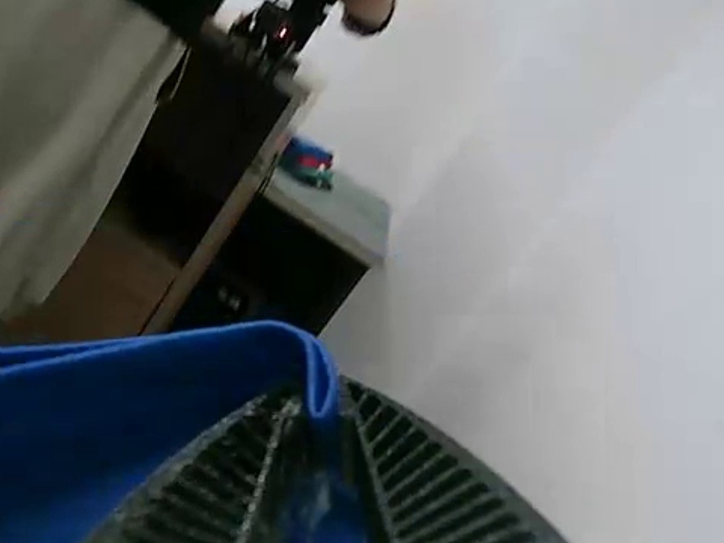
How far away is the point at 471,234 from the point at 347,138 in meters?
0.391

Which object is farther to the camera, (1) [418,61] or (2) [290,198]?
(1) [418,61]

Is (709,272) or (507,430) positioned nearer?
(709,272)

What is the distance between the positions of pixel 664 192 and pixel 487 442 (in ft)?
1.442

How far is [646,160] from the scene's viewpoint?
1032 millimetres

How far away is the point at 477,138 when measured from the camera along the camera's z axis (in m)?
1.437

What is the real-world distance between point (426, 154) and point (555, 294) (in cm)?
54.0

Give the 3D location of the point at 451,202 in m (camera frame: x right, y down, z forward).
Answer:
(0.184, -0.141, 1.400)

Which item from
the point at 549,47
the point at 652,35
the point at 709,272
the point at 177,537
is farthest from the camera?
the point at 549,47

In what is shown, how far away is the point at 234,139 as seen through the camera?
861 mm

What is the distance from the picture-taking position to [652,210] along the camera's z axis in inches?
38.13

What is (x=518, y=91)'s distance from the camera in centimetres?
139.3

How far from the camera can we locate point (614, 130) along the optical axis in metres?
1.130

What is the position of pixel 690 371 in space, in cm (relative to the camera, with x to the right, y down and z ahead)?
(37.6, 11.5, 77.7)

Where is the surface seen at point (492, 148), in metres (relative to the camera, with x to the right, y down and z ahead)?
(0.263, -0.248, 1.377)

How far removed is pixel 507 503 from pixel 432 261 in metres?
1.275

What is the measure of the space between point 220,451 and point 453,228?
127.3 cm

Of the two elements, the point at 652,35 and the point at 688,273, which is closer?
the point at 688,273

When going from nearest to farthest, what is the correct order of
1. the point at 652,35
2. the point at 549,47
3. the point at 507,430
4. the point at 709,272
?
the point at 709,272, the point at 507,430, the point at 652,35, the point at 549,47

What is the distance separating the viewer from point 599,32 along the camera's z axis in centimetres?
128.4

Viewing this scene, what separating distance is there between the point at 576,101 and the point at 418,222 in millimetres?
400

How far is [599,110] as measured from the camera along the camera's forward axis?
118.6 cm

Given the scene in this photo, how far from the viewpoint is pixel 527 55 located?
142.6 centimetres
